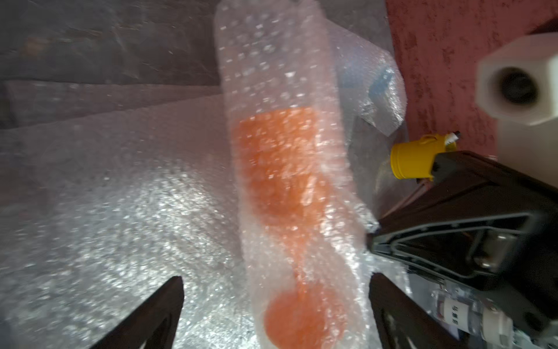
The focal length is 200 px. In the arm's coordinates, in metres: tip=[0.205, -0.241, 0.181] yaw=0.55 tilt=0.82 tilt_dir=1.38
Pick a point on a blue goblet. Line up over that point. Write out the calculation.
Blue goblet: at (380, 82)
Spot straight below the gripper: (194, 231)
Error right in the picture ≈ 0.332 m
Error up in the picture ≈ 0.249 m
Picture right, in the arm's axes = (cos(yaw), sin(yaw)) = (cos(0.55), sin(0.55)) = (0.853, 0.523)
Picture up, in the arm's axes = (-sin(yaw), cos(yaw)) = (-0.523, 0.853)
Move = error right × picture right + error up × picture up = 0.332 × (0.853, 0.523) + 0.249 × (-0.523, 0.853) = (0.153, 0.386) m
New position = tip + move = (0.205, -0.241) + (0.153, 0.386) = (0.358, 0.145) m
Length of the move = √(0.153² + 0.386²) = 0.415 m
Lined up before moving (within 0.02 m)? 0.415 ≥ 0.02, so no
